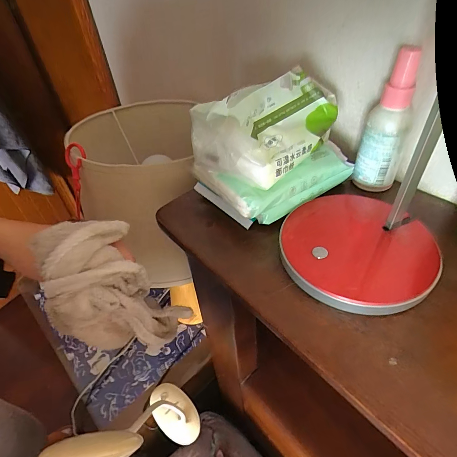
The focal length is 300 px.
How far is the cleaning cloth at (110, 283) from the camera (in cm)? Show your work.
Opposite edges: (44, 310), (191, 310)
Real size ≈ 14.7 cm
Size in the image = 191 - 44 = 147 px
Distance = focal length · real size / size in the image = 300 · 14.7 / 147 = 30.0 cm
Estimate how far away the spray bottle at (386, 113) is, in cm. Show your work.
Opposite edges: (409, 45), (368, 191)
Real size ≈ 15.3 cm
Size in the image = √((409 - 368)² + (191 - 45)²) = 152 px
Distance = focal length · real size / size in the image = 300 · 15.3 / 152 = 30.2 cm
